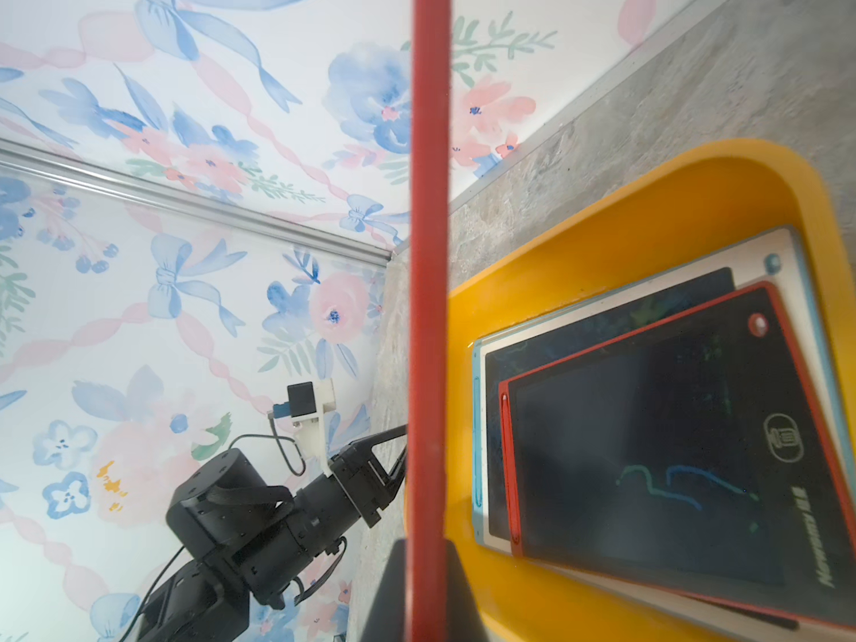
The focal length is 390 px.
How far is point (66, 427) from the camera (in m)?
0.627
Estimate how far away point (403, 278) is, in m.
0.780
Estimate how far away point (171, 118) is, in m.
0.536
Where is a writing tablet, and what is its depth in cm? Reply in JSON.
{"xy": [673, 478], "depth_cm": 22.3}
